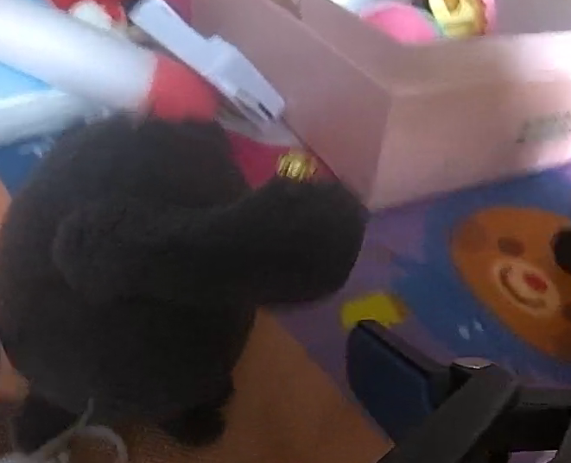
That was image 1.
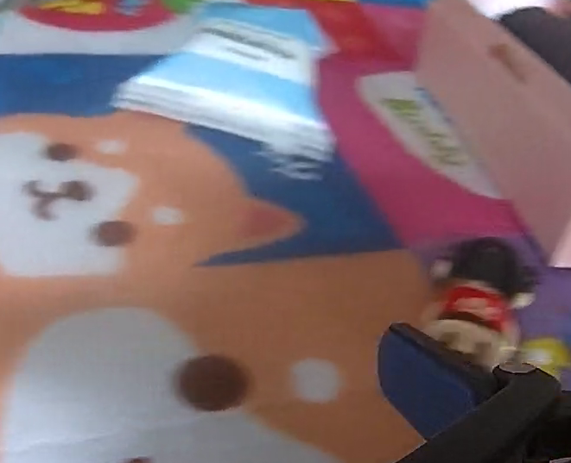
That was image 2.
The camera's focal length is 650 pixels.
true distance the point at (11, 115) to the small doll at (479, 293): 23.4 centimeters
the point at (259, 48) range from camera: 30.5 centimeters
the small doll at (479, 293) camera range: 20.6 centimeters
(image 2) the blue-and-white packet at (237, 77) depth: 29.3 centimeters
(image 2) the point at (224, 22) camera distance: 31.9 centimeters
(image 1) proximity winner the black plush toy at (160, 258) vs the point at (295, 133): The black plush toy at (160, 258)
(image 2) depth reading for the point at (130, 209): 25.7 centimeters
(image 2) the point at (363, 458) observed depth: 18.0 centimeters
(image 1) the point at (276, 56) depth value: 28.6 centimeters
